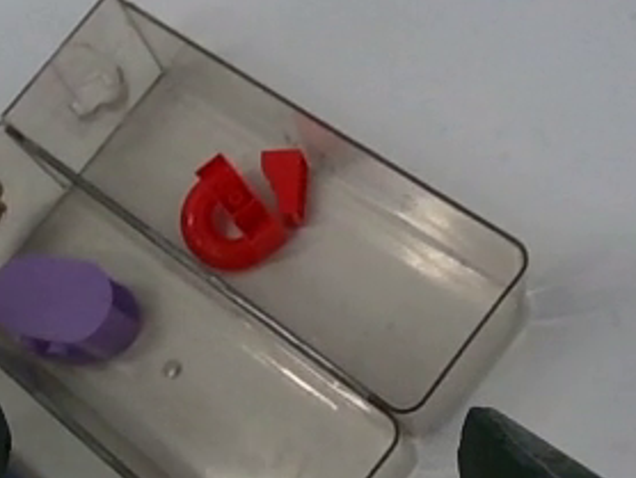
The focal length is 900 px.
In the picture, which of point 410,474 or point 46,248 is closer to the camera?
point 410,474

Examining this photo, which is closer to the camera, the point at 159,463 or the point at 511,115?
the point at 159,463

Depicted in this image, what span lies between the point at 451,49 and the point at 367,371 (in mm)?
161

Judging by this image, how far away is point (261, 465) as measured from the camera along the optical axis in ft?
1.25

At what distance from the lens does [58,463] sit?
1.313 feet

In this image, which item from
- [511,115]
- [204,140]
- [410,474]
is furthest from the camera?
[204,140]

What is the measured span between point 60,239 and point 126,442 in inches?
4.38

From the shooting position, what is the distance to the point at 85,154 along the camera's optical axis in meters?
0.45

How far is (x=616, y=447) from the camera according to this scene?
1.175 ft

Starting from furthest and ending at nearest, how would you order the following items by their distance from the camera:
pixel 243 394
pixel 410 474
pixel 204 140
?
1. pixel 204 140
2. pixel 243 394
3. pixel 410 474

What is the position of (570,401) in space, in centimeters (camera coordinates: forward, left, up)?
(36.8, -10.2, -6.6)

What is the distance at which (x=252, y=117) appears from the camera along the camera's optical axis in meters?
0.44

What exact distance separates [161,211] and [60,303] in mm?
73

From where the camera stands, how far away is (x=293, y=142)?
0.43 meters

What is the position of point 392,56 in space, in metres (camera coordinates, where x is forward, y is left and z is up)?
(0.445, -0.035, 0.087)

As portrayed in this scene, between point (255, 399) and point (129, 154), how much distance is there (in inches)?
5.72

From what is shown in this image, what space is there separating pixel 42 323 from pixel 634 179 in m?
0.27

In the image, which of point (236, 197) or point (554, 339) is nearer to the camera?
point (554, 339)

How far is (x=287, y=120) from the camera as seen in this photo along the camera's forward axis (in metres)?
0.41

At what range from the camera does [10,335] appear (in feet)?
1.29

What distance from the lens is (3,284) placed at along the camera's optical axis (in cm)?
40.2

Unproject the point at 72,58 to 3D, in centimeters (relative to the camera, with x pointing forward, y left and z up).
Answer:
(41.1, 11.2, 8.2)

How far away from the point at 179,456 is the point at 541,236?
18.5 centimetres
